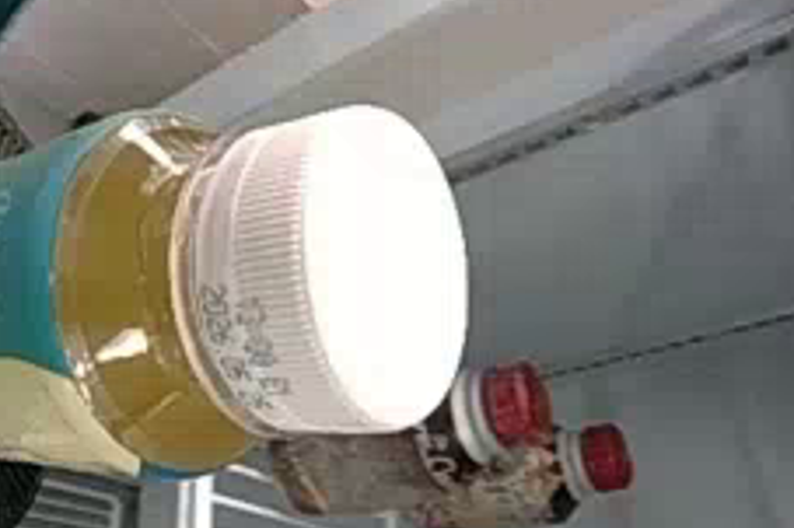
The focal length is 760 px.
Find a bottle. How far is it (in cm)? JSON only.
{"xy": [145, 295], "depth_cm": 9.4}
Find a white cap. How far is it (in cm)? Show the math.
Pixel: (327, 243)
Edges: (328, 113), (328, 431)
Apparent size = 431 − 113 = 318 px
Physical size ≈ 3.8 cm
Depth = focal length × physical size ÷ apparent size = 760 × 3.8 ÷ 318 = 9.1 cm
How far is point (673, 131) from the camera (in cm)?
34.2
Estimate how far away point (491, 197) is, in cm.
38.7
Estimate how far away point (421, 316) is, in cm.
9.6
